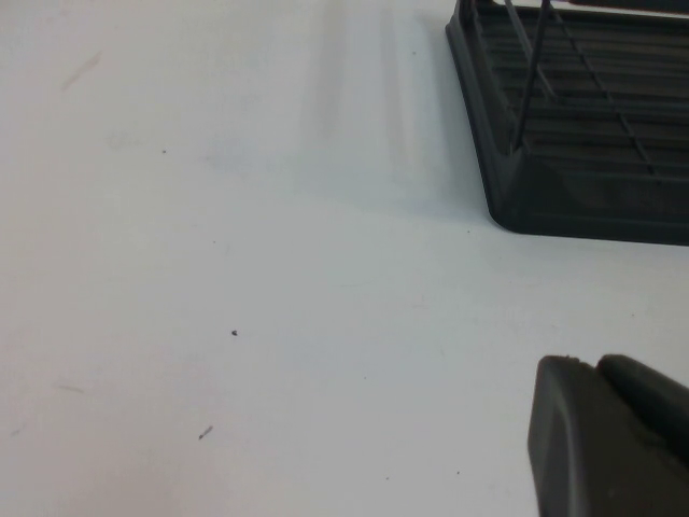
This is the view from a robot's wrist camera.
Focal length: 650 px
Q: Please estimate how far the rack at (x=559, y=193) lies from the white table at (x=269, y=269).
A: About 15.5 centimeters.
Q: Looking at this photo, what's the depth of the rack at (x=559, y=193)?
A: About 34.1 centimeters.
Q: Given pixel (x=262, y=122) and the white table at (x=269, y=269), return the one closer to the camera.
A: The white table at (x=269, y=269).
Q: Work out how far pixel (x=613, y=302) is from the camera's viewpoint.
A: About 32.1 centimeters.
